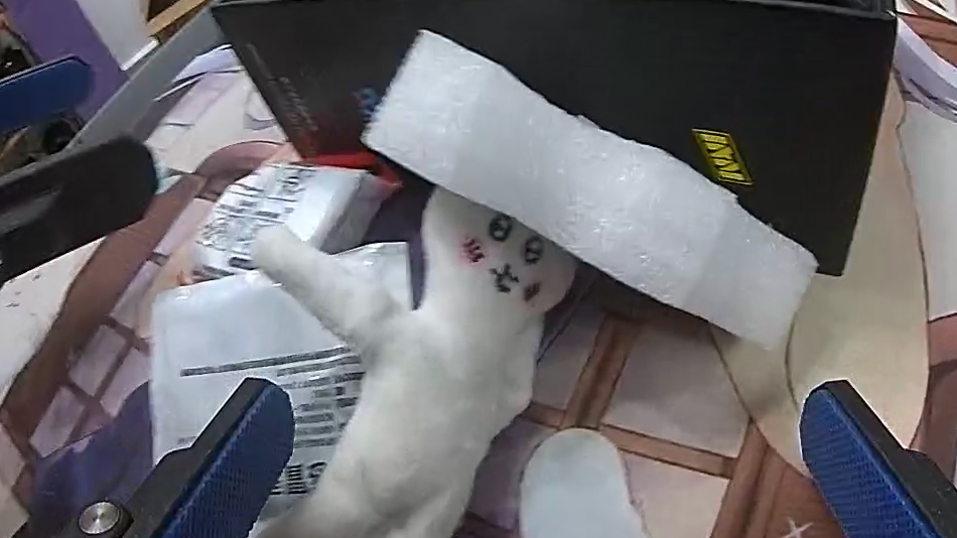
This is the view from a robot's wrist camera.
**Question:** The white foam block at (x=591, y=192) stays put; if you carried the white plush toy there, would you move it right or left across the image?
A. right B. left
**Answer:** A

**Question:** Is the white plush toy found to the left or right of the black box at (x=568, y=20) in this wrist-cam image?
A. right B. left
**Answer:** B

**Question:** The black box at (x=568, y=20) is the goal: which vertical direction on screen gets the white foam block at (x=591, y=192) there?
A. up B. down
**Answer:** A

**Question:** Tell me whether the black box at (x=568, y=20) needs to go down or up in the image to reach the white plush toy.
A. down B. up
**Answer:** A

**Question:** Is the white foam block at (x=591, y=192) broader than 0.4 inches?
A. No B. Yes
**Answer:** B

